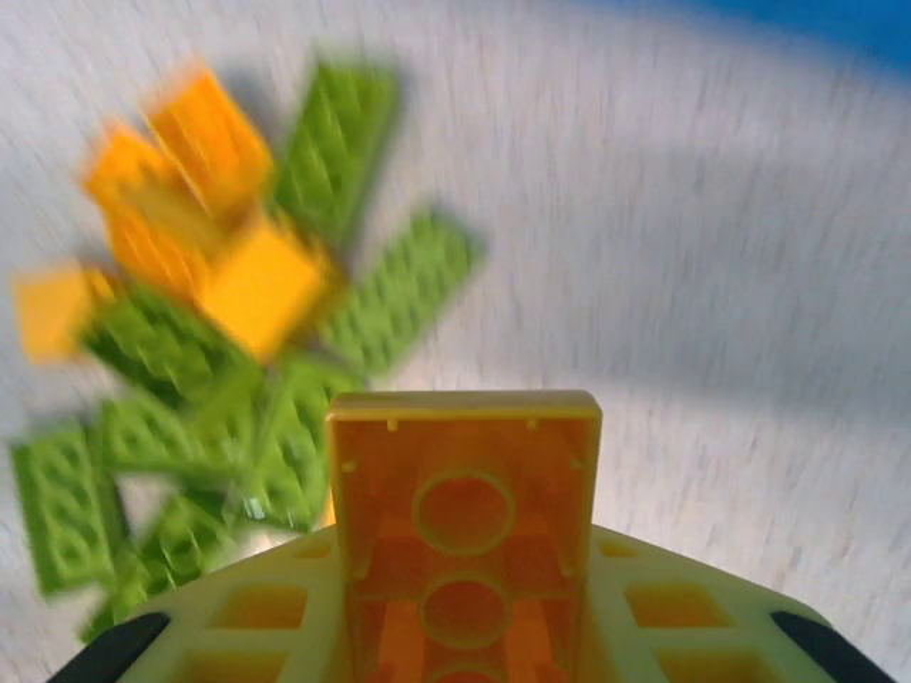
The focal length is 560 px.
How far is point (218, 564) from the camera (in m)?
0.199
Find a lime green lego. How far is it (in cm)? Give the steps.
Position in the image: (71, 504)
Endpoints: (55, 429), (88, 581)
Apparent size = sqrt((88 - 55)^2 + (581 - 429)^2) = 156 px
Real size ≈ 6.0 cm
Distance = focal length * real size / apparent size = 560 * 6.0 / 156 = 21.5 cm
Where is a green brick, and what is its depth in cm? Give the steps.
Position in the image: (393, 305)
Endpoints: (344, 361), (458, 228)
Apparent size = sqrt((458 - 344)^2 + (361 - 228)^2) = 175 px
Real size ≈ 6.6 cm
Distance = focal length * real size / apparent size = 560 * 6.6 / 175 = 21.1 cm
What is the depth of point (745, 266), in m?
0.207
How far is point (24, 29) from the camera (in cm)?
24.4
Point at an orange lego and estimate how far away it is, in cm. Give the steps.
Position in the image: (271, 283)
Endpoints: (229, 335), (301, 243)
Apparent size = sqrt((301 - 229)^2 + (335 - 243)^2) = 117 px
Real size ≈ 4.0 cm
Distance = focal length * real size / apparent size = 560 * 4.0 / 117 = 19.1 cm
